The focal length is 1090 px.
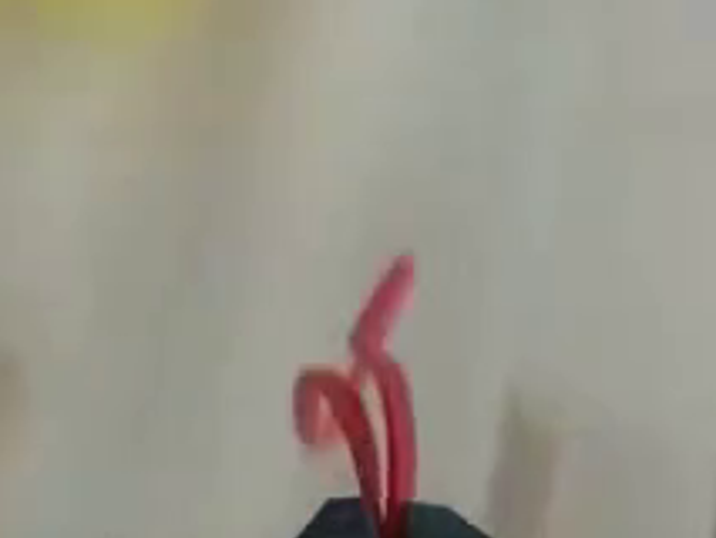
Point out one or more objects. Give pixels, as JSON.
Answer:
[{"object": "red rubber band", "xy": [371, 411]}]

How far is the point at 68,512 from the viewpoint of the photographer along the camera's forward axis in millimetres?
187

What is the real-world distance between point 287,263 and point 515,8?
2.61 inches

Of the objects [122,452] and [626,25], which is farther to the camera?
[626,25]

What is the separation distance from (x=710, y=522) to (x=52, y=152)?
5.45 inches

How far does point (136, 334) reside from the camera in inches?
7.67

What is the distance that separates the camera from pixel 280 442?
0.636 ft

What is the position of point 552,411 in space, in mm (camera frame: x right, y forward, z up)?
(35, 201, -26)

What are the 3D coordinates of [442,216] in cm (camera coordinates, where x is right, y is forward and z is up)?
(1.5, 20.6, 0.9)

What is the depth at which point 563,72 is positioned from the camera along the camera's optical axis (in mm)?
214

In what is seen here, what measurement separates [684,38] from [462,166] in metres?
0.05

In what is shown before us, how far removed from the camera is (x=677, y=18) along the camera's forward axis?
0.22m

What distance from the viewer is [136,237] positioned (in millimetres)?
198

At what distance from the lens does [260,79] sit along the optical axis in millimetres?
207

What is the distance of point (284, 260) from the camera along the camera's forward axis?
0.20 m

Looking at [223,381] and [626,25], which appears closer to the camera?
[223,381]

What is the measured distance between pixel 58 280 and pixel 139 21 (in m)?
0.05
